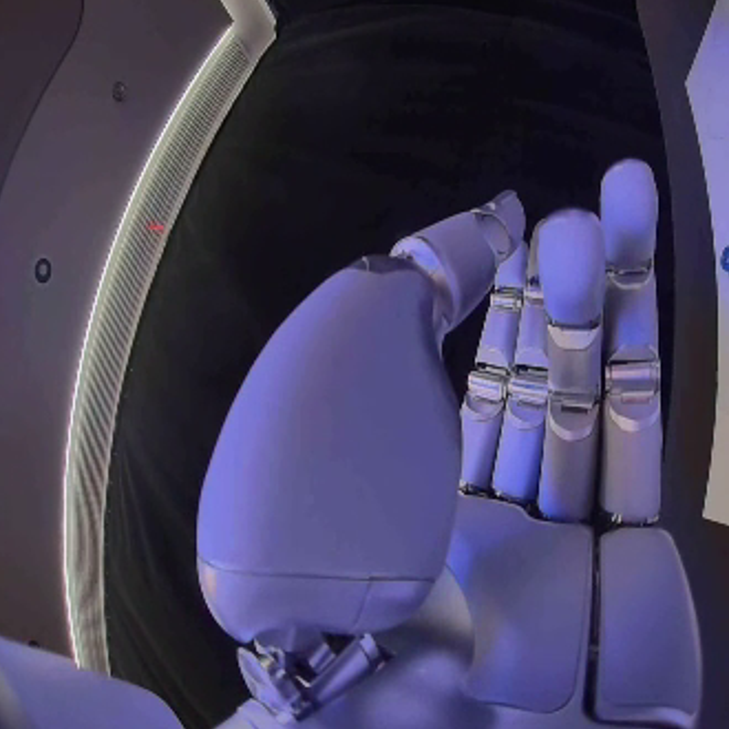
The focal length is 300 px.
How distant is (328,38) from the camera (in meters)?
1.009

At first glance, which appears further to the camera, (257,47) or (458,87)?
(257,47)

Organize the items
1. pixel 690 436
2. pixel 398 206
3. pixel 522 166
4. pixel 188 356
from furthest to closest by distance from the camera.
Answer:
pixel 188 356
pixel 398 206
pixel 522 166
pixel 690 436

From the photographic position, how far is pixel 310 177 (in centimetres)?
82.8

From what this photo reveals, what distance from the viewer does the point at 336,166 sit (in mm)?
789

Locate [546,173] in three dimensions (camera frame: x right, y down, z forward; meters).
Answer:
(0.394, -0.338, 0.515)

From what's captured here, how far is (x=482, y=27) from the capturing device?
0.659 m

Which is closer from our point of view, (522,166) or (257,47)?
(522,166)

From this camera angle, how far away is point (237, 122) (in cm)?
114.7

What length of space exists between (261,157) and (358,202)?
1.715 feet

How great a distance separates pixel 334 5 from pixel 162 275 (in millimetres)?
1344

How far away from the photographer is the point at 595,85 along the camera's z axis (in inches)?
18.62

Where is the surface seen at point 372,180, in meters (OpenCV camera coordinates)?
(0.009, -0.383, 0.720)

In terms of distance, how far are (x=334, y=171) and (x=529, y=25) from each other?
2.453ft

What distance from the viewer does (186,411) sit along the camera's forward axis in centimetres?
90.7

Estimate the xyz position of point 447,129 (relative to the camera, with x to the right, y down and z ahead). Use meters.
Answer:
(0.196, -0.485, 0.646)

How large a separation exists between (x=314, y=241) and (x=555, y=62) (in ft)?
2.640

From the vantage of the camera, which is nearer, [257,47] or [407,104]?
[407,104]

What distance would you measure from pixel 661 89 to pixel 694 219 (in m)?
0.200

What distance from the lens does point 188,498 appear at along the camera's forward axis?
0.854 meters

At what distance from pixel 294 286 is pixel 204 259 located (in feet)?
1.593

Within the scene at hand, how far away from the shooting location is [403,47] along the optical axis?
0.785 metres

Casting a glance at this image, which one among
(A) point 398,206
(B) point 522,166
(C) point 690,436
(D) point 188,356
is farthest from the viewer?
(D) point 188,356
